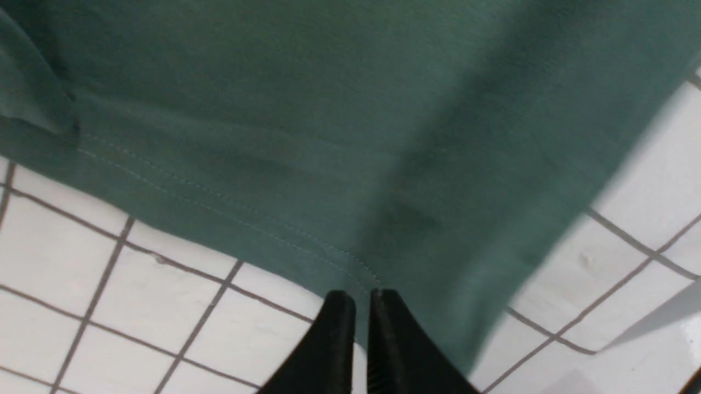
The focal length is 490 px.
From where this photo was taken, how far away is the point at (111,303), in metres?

The depth is 0.196 m.

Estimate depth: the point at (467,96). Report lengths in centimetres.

15.1 cm or so.

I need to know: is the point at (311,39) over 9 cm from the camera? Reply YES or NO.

YES

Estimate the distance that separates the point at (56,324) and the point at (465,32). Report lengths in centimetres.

Best guess: 19.2 cm.

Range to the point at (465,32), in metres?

About 0.140 m from the camera.

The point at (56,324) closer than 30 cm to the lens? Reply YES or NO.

YES

